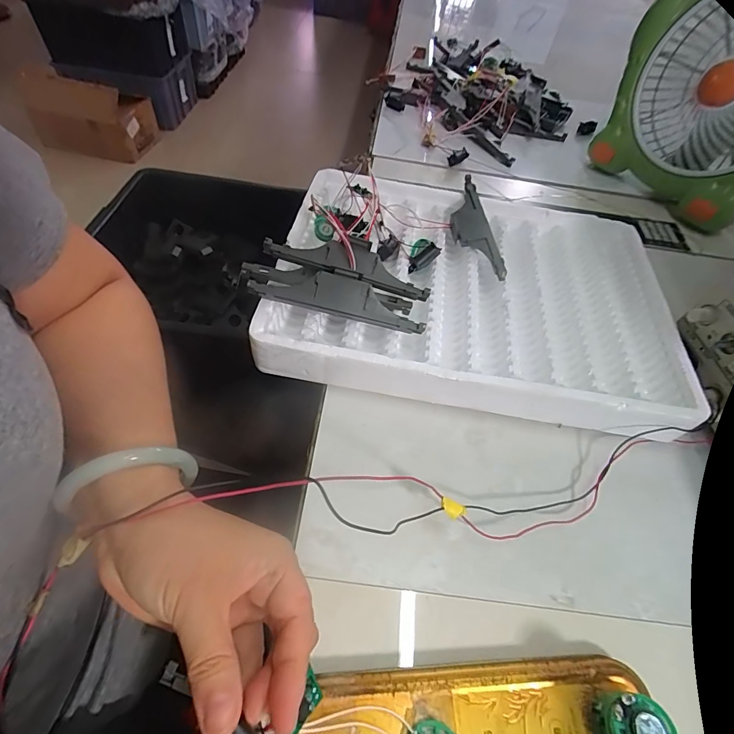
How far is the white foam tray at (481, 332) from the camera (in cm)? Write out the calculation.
Opposite edges: (248, 329), (709, 408)
True size ≈ 43.0 cm
Apparent size = √((709 − 248)² + (408 − 329)²) = 468 px
Focal length ≈ 410 px
Depth = focal length × true size / apparent size = 410 × 43.0 / 468 = 37.7 cm
